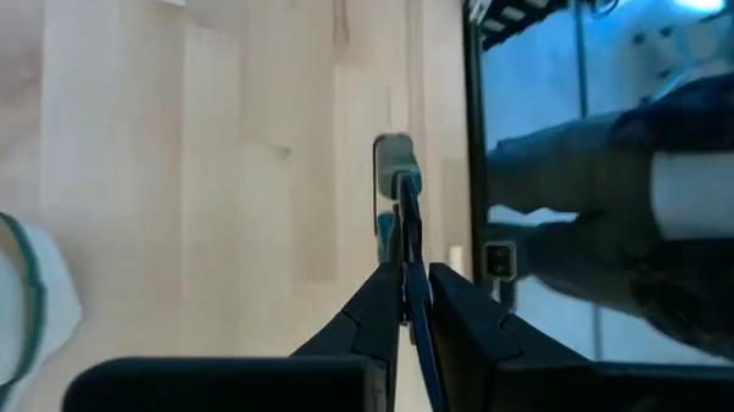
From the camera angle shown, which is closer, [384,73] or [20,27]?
[20,27]

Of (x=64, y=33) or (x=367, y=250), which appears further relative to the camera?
(x=367, y=250)

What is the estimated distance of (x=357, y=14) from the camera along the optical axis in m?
0.436

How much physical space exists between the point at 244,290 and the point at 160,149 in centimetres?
13.9

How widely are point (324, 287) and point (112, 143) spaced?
21.9 centimetres

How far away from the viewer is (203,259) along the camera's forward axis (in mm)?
336

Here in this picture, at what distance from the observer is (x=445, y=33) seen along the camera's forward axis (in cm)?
50.2

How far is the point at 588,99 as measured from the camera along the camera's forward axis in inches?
85.65

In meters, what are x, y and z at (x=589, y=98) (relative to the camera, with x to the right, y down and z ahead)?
(1.249, -0.605, 2.184)

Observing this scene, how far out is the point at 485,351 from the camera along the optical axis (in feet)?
0.198

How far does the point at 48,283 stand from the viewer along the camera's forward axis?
8.67 inches

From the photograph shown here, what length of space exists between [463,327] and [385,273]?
0.030 metres

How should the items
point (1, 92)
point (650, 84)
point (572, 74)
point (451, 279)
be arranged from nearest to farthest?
point (451, 279) < point (1, 92) < point (572, 74) < point (650, 84)

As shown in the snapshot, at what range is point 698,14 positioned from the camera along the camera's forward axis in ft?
8.414

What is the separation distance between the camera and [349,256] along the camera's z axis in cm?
40.7

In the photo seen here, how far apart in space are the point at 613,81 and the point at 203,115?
2.656 metres

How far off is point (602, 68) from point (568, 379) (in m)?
2.748

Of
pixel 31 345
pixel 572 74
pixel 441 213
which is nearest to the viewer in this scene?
pixel 31 345

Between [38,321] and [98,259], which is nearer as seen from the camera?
[38,321]

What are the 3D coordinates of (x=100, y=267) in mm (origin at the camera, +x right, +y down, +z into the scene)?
(-202, 47, 299)

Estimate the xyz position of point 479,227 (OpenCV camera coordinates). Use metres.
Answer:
(0.144, 0.027, 0.501)

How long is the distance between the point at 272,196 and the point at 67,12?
208 millimetres

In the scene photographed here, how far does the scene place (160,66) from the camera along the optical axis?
13.07 inches
